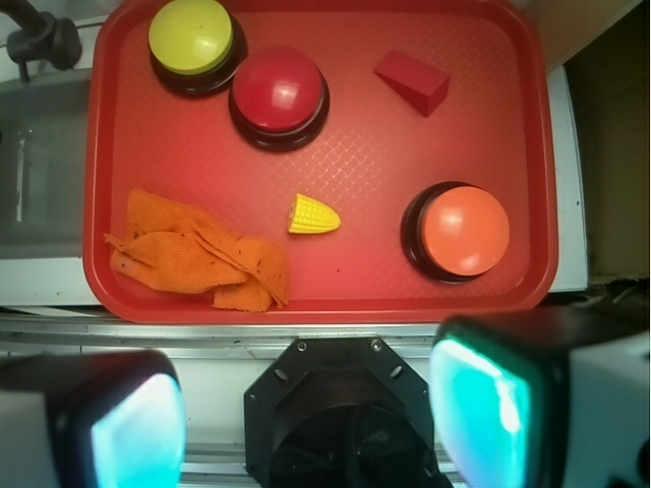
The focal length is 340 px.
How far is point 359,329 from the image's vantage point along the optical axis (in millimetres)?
279

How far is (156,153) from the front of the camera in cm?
28.9

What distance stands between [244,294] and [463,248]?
175mm

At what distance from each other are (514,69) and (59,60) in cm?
42.0

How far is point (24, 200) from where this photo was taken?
0.289 m

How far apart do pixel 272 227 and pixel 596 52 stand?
1.111 ft

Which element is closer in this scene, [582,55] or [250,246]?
[250,246]

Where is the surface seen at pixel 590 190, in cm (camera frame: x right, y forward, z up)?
(26.4, 29.4, 5.4)

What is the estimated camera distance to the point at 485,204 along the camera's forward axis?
258mm

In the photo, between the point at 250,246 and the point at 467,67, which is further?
the point at 467,67

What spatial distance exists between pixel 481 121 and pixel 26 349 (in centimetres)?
46.3

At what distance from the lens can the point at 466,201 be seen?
0.845 ft

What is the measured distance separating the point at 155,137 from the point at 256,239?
137mm

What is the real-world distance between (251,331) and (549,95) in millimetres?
353

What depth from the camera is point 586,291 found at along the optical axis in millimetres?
293

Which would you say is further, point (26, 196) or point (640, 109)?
point (26, 196)

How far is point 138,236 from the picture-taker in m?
0.273

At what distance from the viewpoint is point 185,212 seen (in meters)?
0.263

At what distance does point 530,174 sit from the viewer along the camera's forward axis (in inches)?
11.38

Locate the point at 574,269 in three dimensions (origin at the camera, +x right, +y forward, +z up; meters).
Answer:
(0.244, 0.293, -0.019)

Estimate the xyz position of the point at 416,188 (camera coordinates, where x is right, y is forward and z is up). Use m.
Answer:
(0.094, 0.291, 0.052)
